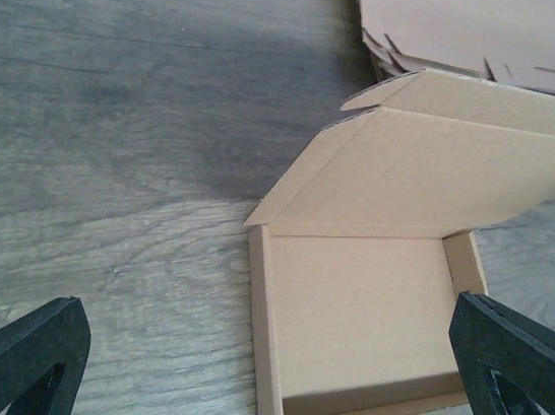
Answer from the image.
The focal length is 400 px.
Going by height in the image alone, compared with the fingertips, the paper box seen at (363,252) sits higher.
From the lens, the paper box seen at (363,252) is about 33.8 centimeters away.
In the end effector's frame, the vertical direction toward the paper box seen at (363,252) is down.
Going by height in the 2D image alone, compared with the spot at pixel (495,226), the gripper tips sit lower.
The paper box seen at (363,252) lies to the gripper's right.
